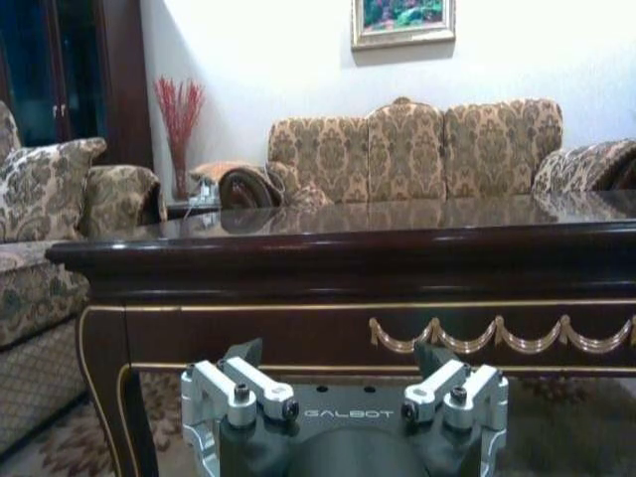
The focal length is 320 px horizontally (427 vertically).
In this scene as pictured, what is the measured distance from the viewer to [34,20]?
2.53 metres

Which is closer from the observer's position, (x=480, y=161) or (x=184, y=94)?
(x=480, y=161)

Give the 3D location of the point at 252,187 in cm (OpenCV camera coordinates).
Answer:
(-39.6, -23.1, 187.8)

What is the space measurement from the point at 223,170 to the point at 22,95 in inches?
70.15

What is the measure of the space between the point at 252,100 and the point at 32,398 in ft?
7.22

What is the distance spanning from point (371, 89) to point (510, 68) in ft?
3.49

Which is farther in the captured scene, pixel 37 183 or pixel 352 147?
pixel 352 147

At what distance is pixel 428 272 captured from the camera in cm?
59.1

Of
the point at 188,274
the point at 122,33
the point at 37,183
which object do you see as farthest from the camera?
the point at 122,33

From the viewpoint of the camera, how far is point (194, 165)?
2884mm

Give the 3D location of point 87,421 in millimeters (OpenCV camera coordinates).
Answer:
(-811, 474, 1119)

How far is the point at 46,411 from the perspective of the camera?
1.05 metres

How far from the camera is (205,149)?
9.406 ft

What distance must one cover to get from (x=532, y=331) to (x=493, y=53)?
8.013ft

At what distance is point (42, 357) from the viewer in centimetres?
102.5

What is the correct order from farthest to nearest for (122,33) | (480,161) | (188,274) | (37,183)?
1. (122,33)
2. (480,161)
3. (37,183)
4. (188,274)

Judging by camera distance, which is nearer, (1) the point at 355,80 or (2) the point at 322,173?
(2) the point at 322,173

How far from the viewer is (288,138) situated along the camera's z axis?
7.987 ft

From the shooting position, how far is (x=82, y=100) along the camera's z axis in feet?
8.35

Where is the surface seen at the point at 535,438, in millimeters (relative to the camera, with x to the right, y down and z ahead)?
(613, 426, 917)

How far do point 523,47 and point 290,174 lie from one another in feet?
6.39

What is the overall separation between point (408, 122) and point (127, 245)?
6.816 ft

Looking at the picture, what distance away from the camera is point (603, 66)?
7.824 ft
